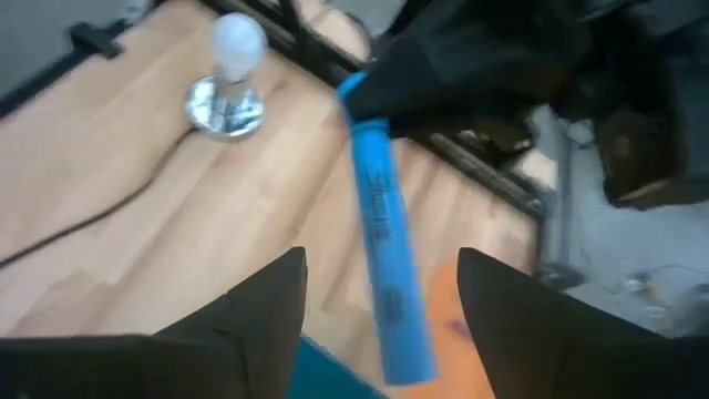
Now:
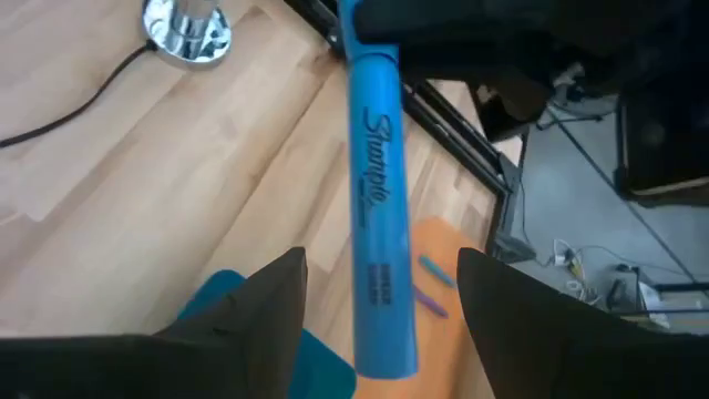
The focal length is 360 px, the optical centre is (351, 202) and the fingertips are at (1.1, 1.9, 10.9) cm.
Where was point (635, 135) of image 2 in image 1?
[609, 149]
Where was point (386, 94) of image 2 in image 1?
[380, 156]
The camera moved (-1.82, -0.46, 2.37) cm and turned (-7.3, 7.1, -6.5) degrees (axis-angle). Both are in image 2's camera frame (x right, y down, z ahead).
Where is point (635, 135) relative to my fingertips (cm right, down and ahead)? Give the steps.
Same point in image 1: (609, 149)
Lens distortion: small
With the camera's turn undone = (609, 149) rotated by (7.3, -7.1, 6.5) degrees = (558, 133)
Shift in x = 558 − 635 = -77 px
Pixels from centre = 558 − 351 = 207 px
Depth = (focal length × move right − pixels from centre × move ahead) / shift = (360 × (-1.82) − 207 × 2.37) / (-77) = (-655.2 − 490.59) / (-77) = -1145.79 / (-77) = 14.9 cm
Right of the camera = (x − centre x) × depth / focal length = (635 − 351) × 14.9 / 360 = 11.8 cm
Down from the camera = (y − centre y) × depth / focal length = (135 − 202) × 14.9 / 360 = -2.8 cm
From the fingertips = (right, down, depth) − fingertips = (11.8, -2.8, 14.9) − (1.1, 1.9, 10.9) = (10.7, -4.7, 4.0) cm
Is that point where the fingertips would close? no
